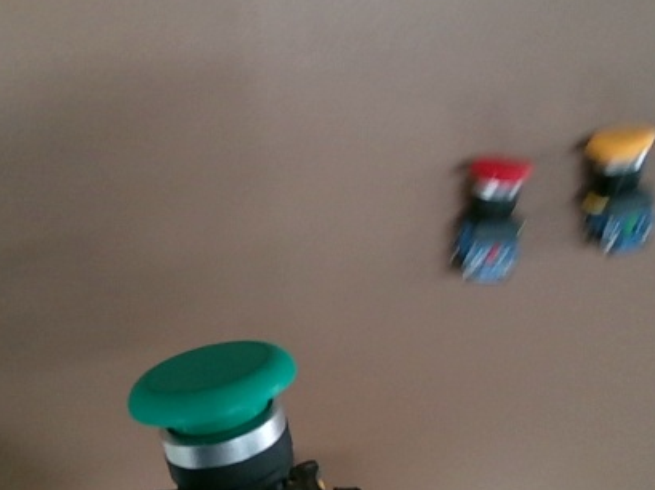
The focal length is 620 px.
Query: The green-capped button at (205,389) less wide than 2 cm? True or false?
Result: False.
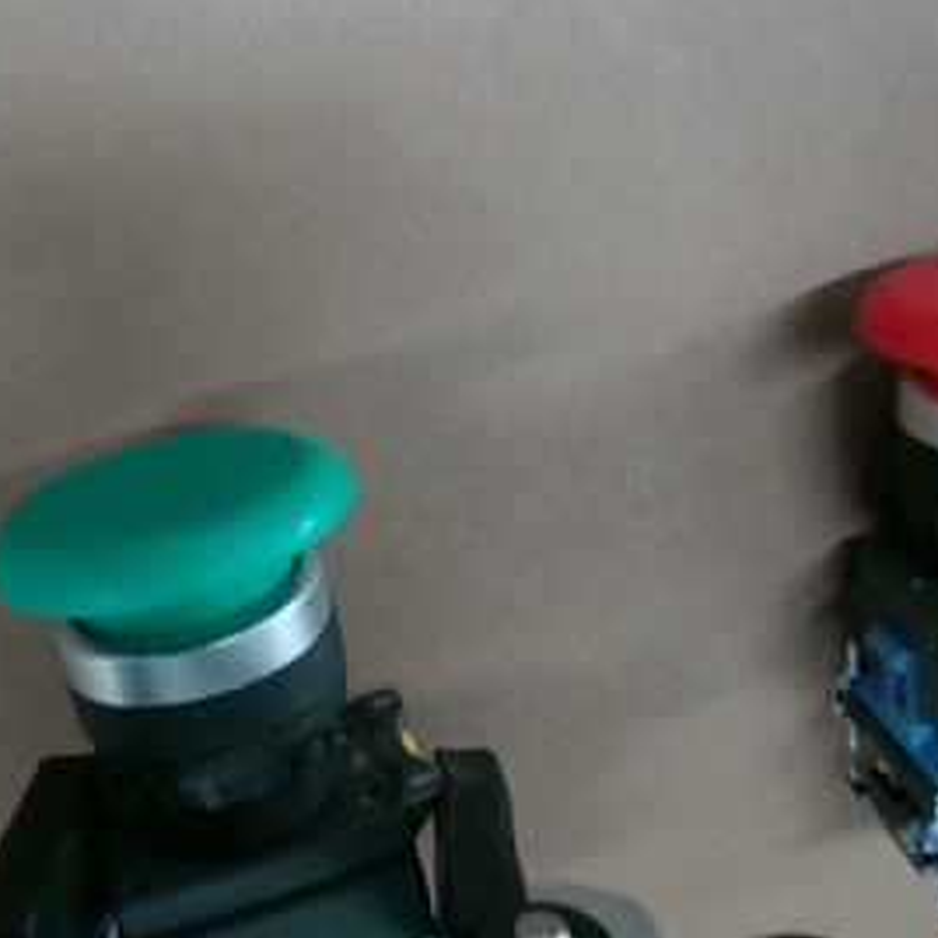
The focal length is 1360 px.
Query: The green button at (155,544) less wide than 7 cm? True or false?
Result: True.
